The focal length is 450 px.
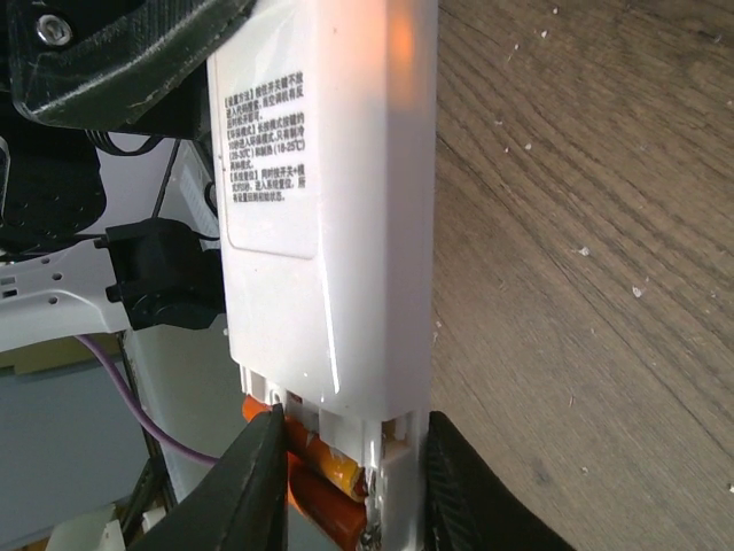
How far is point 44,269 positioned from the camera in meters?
0.319

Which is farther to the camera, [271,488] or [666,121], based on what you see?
[666,121]

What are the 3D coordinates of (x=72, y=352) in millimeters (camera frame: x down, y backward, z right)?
(558, -3193, -2104)

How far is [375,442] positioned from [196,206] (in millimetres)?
577

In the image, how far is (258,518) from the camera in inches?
2.65

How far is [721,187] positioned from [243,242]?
21.4 centimetres

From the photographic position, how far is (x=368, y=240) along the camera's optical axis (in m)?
0.066

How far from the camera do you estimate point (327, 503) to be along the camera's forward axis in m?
0.082

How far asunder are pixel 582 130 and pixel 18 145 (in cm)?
27.4

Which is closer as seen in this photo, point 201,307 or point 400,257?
point 400,257

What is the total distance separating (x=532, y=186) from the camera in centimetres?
25.9

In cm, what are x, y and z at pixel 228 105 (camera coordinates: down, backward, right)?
(-3.3, -8.7, -2.7)

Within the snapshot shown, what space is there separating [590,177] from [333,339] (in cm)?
21.6

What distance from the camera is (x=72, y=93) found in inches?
3.98

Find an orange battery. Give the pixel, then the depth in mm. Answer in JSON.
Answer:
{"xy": [319, 468], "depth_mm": 82}

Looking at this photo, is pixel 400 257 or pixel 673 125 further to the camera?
pixel 673 125

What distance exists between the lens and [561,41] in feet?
0.797

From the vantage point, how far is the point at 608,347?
23.3 centimetres
